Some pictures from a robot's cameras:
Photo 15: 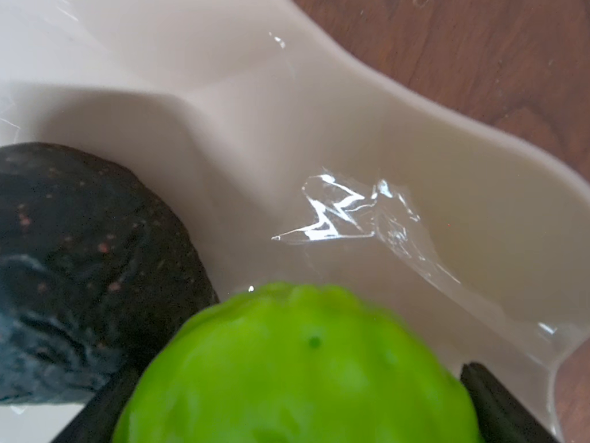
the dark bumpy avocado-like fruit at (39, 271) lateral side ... left
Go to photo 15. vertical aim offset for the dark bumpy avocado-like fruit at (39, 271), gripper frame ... up by 3 cm
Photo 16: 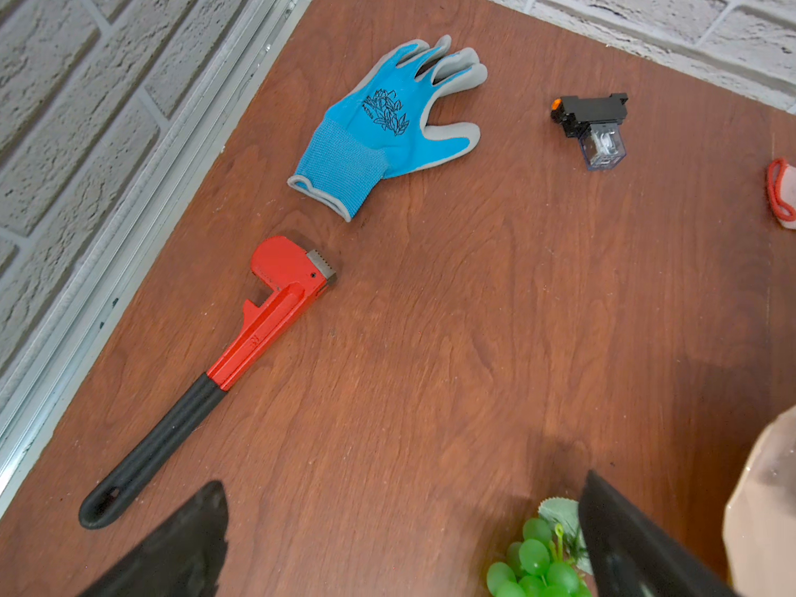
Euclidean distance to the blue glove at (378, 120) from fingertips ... 31 cm
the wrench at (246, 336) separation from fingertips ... 21 cm
